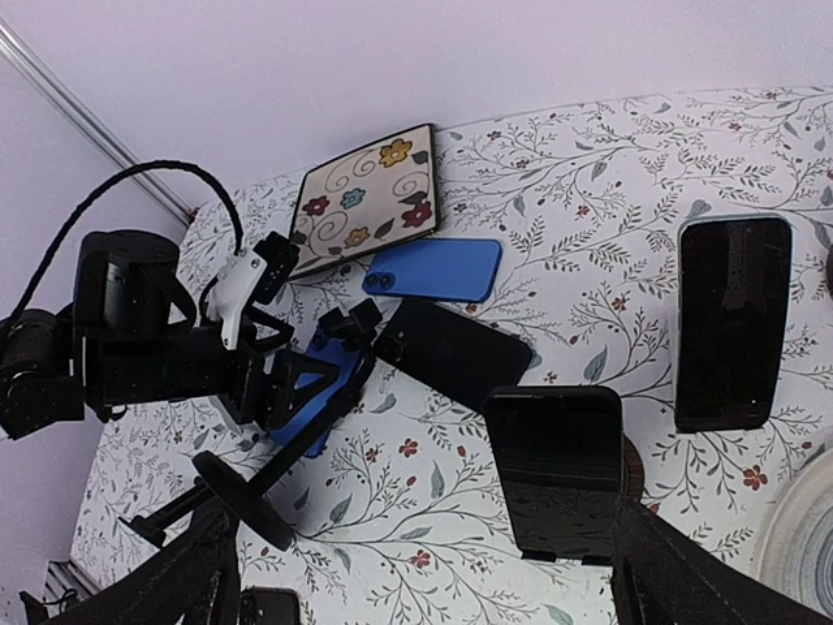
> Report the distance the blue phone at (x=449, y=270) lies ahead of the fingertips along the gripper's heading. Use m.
About 0.352 m.
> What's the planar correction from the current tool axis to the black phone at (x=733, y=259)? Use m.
Right 0.173 m / up 0.027 m.
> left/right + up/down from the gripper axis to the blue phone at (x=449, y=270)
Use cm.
Right 3.1 cm / down 6.3 cm.
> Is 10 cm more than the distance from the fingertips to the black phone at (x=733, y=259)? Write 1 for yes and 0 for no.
0
